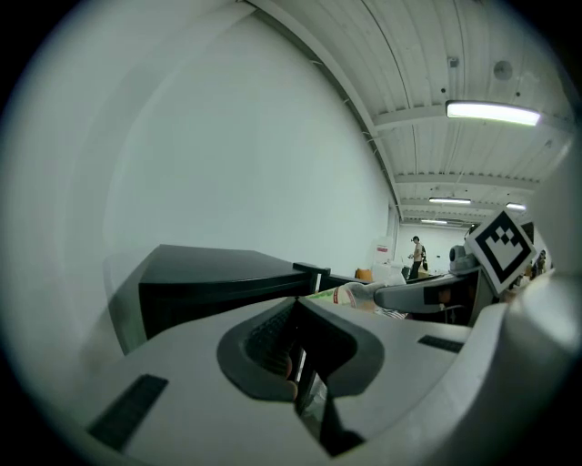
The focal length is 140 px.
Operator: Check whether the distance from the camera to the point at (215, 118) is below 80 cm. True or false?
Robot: True
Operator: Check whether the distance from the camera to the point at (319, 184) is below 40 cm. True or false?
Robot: False
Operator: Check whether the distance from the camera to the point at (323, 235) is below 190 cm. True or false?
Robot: True
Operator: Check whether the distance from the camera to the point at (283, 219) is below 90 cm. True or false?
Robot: True
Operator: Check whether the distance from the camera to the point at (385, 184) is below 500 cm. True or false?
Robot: True
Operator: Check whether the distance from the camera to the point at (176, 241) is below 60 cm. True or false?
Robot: True
